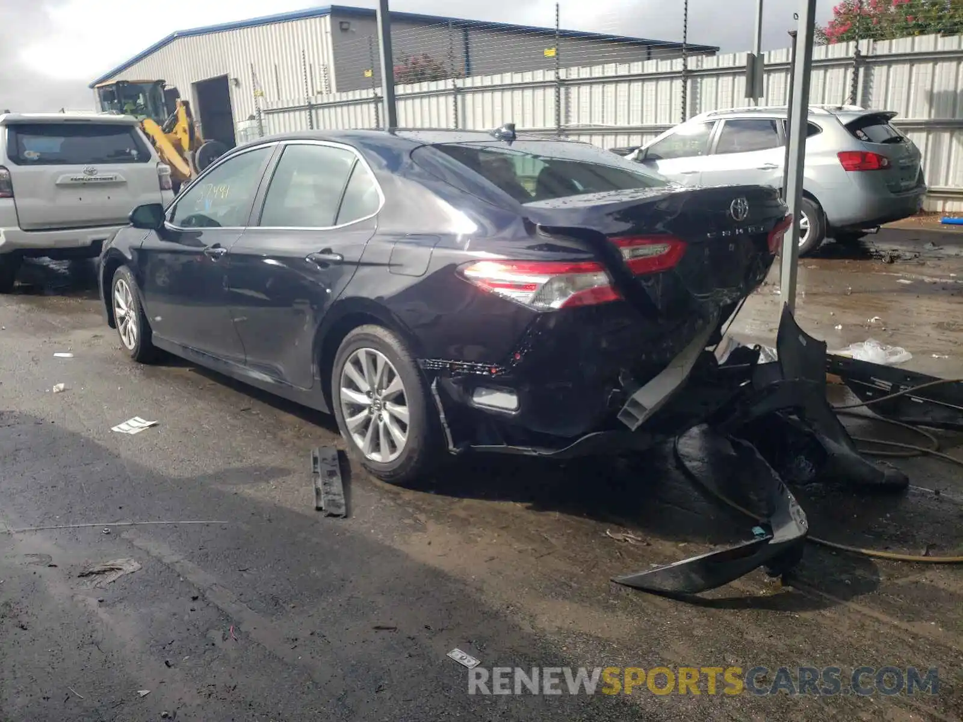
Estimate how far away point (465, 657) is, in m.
2.873
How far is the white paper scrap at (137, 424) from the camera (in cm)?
527.7
